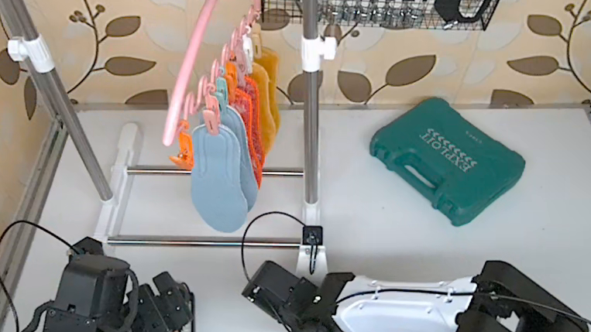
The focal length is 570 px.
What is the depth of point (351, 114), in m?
1.225
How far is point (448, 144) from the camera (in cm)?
109.5
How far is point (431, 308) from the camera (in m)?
0.566
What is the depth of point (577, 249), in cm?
100.9
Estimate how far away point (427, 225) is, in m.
1.044
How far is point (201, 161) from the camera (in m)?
0.768
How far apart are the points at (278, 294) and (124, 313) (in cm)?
21.0
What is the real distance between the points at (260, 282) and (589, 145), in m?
0.811
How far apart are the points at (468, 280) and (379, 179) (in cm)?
55.5
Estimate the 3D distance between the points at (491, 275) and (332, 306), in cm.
20.2
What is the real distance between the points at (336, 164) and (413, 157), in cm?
14.9
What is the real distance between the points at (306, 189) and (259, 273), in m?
0.267
